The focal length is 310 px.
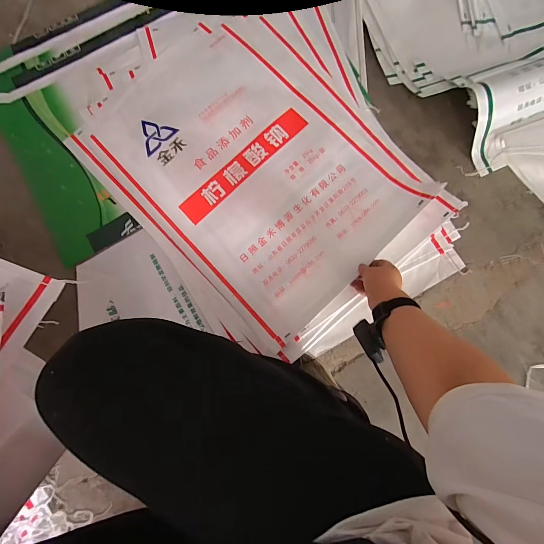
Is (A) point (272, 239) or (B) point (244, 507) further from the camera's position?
(A) point (272, 239)

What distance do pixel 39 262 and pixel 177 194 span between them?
14.79 inches

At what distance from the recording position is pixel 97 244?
2.496 ft

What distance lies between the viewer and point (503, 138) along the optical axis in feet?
2.37

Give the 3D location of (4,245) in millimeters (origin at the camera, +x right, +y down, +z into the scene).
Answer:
(-661, -66, 772)

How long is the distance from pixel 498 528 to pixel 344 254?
0.54 m

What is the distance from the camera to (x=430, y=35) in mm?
766

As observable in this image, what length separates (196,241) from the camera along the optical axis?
2.401ft

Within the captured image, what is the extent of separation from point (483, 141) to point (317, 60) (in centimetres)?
45.0

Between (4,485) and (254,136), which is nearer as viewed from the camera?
(4,485)

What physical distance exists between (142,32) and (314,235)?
0.72 m

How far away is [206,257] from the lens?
72.2cm

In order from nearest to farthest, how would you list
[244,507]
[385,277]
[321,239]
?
[244,507] < [385,277] < [321,239]

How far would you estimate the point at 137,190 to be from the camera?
756 mm

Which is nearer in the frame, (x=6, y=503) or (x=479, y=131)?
(x=6, y=503)

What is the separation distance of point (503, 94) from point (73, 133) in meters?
1.01

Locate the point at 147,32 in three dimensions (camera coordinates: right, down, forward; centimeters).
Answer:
(-33.1, -63.9, 83.4)

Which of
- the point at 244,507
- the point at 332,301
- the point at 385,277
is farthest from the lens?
the point at 332,301

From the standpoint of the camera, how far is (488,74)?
68.5cm

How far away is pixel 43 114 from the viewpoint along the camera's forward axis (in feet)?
2.69

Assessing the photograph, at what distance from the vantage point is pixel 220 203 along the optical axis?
2.429 ft

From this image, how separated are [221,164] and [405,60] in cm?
51.3

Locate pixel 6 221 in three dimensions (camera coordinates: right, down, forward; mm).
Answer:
(-667, -126, 786)
